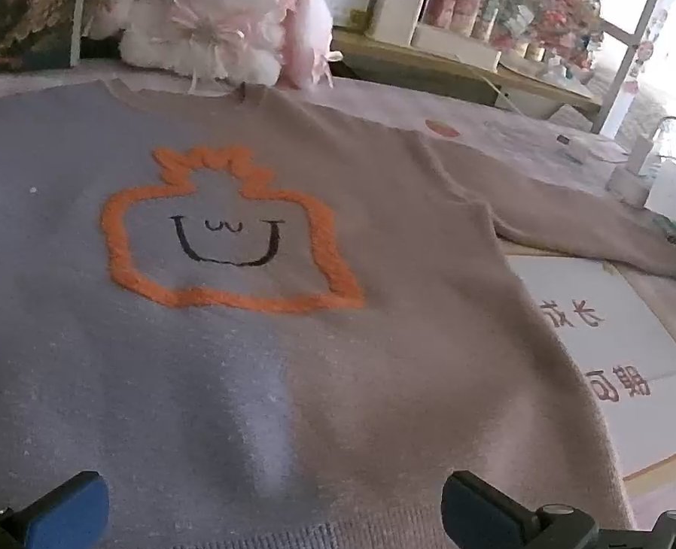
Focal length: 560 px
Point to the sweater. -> (216, 310)
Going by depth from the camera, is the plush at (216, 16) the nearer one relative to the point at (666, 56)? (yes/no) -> Yes
